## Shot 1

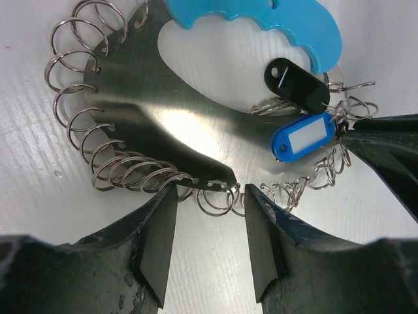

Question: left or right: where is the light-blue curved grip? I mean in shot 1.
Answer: right

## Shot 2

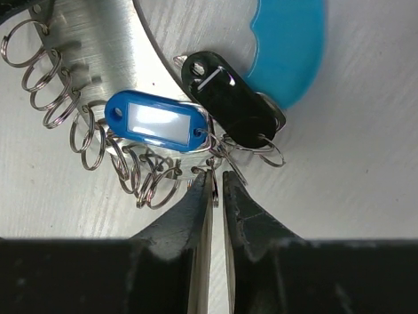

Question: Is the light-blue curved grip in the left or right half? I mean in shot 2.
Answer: right

